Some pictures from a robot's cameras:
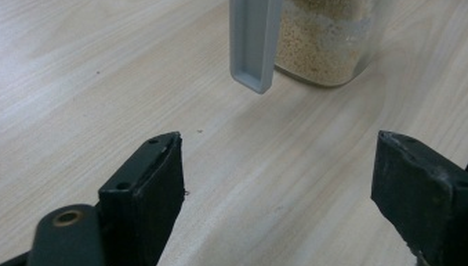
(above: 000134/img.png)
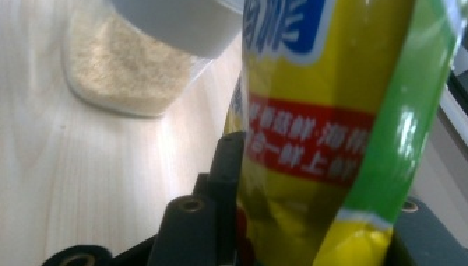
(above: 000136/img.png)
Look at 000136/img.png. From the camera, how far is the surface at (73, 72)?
~182 mm.

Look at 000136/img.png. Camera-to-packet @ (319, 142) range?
~54 mm.

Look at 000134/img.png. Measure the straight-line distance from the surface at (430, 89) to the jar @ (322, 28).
~84 mm.

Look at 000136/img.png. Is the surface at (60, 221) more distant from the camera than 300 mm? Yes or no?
No.

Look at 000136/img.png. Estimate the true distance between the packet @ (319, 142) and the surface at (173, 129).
~182 mm.

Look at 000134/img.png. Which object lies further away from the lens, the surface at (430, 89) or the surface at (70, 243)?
The surface at (430, 89).

